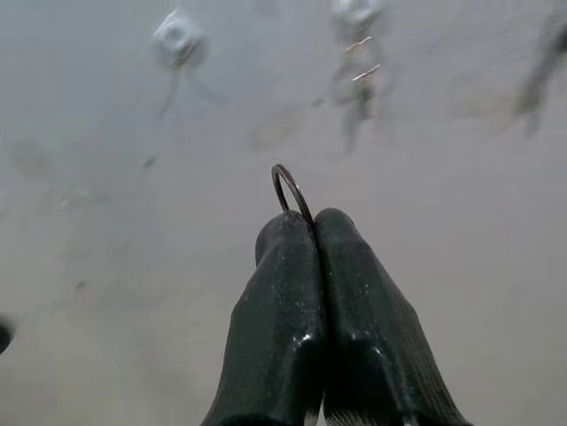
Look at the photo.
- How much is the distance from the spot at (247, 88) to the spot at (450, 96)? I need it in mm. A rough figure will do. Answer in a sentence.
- distance from the spot at (247, 88) to the spot at (450, 96) is roughly 249mm
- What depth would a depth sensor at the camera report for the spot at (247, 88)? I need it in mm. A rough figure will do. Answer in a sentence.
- The spot at (247, 88) lies at roughly 440mm from the camera.
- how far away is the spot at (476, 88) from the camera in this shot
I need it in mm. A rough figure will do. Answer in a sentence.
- The depth at the spot at (476, 88) is 434mm.
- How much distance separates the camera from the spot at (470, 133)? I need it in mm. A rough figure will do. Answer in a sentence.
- The distance between the lens and the spot at (470, 133) is 456mm.
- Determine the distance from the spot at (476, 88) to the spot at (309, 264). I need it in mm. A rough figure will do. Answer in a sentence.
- The 3D distance between the spot at (476, 88) and the spot at (309, 264) comes to 458mm.
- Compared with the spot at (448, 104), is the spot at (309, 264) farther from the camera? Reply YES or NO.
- NO
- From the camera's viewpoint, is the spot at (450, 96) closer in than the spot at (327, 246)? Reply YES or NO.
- NO
